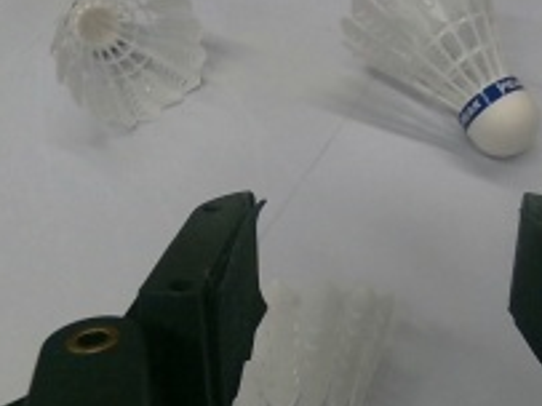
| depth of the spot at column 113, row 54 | 286 mm |
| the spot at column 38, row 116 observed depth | 286 mm |
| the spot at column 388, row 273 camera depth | 196 mm |
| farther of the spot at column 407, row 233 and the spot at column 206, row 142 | The spot at column 206, row 142 |
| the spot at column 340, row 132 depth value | 237 mm |
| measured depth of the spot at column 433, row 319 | 182 mm |
